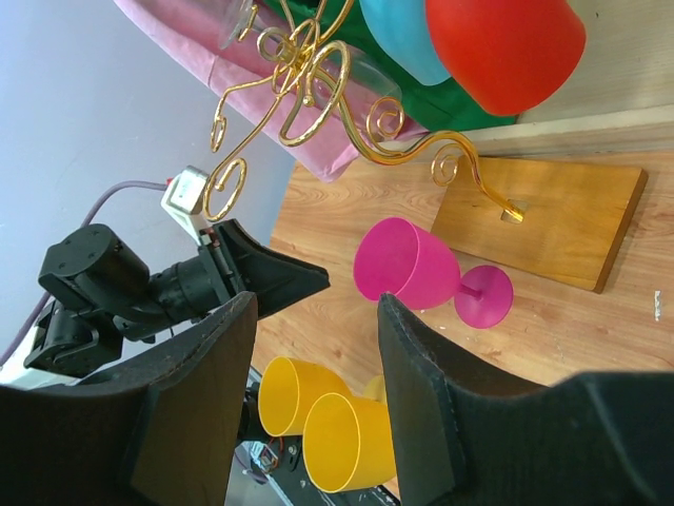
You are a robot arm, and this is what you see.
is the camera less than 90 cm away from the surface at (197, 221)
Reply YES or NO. YES
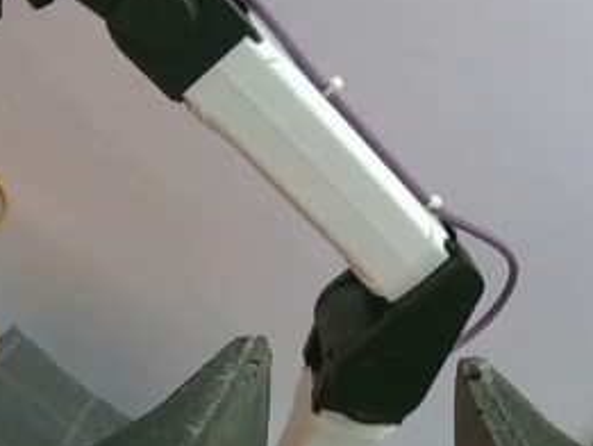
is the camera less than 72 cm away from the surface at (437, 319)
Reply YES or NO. YES
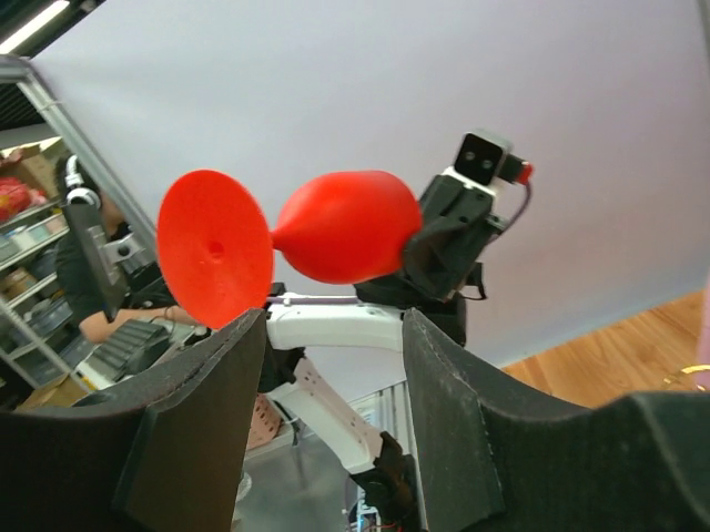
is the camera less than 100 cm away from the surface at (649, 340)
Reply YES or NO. YES
